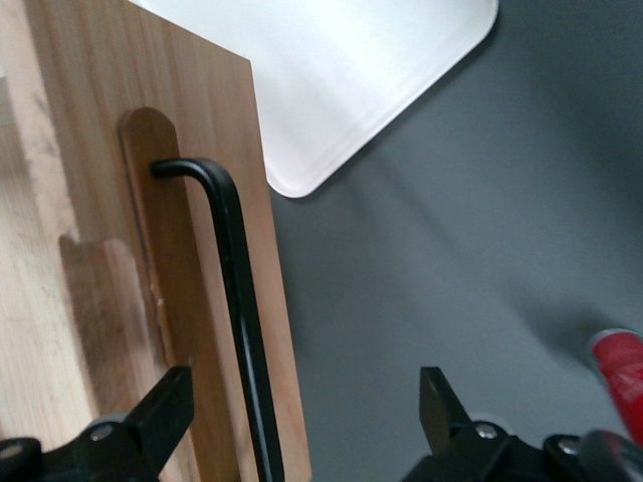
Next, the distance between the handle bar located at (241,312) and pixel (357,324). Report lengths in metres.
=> Best guess: 0.303 metres.
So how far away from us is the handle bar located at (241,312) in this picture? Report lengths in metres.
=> 0.146 metres.
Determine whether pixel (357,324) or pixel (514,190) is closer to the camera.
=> pixel (514,190)
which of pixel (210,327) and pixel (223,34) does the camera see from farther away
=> Pixel (223,34) is farther.
